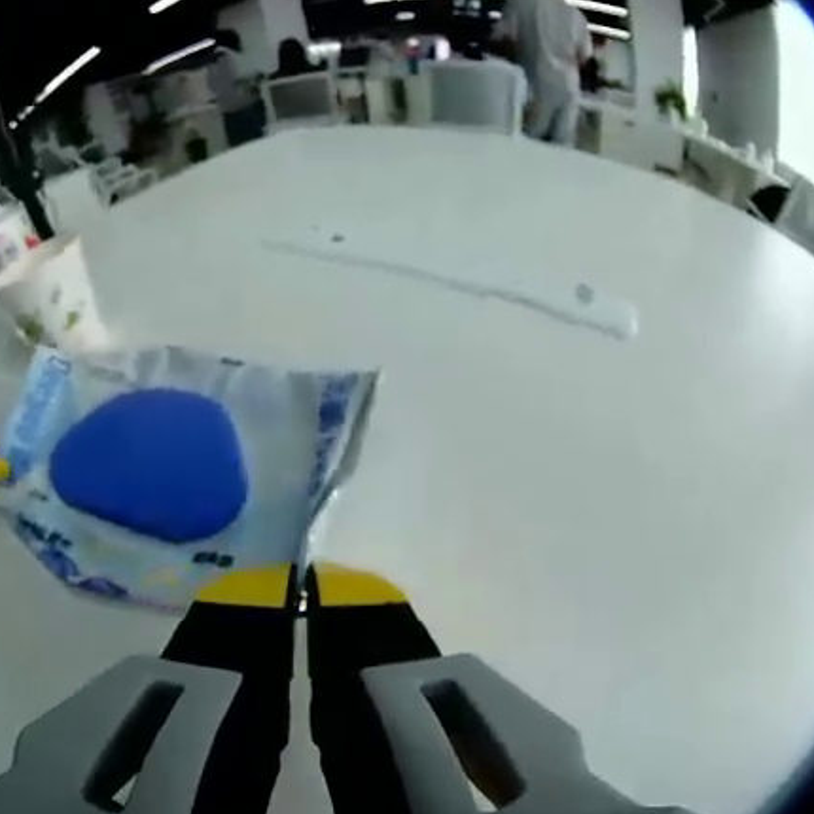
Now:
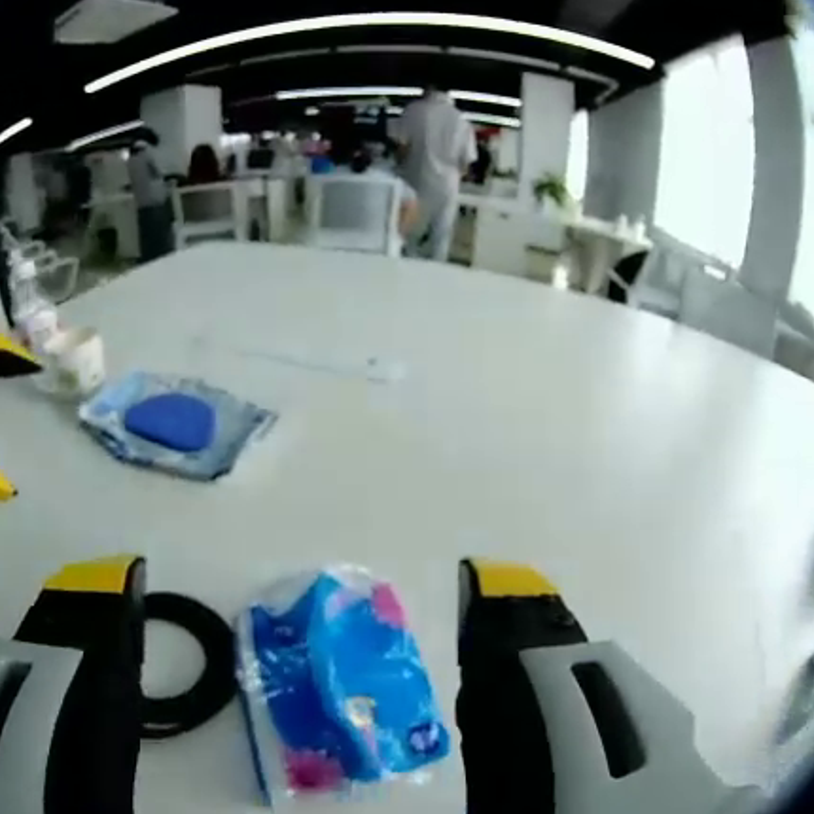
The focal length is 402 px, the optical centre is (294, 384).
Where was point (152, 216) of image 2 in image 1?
[240, 120]
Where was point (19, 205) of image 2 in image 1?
[101, 131]
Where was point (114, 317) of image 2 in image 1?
[162, 224]
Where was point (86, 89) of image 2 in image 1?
[151, 10]
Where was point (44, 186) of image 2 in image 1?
[126, 109]
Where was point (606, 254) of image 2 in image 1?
[736, 182]
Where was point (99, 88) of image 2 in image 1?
[165, 6]
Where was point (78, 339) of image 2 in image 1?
[47, 255]
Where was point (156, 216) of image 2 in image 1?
[244, 119]
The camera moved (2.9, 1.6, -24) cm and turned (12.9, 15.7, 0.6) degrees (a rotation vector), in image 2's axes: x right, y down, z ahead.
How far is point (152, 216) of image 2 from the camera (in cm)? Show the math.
Match in image 1: (240, 120)
Lens distortion: too large to triangulate
Depth by eye: about 305.8 cm
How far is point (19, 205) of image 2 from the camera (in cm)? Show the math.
Match in image 1: (101, 131)
Lens distortion: too large to triangulate
Depth by eye: about 377.5 cm
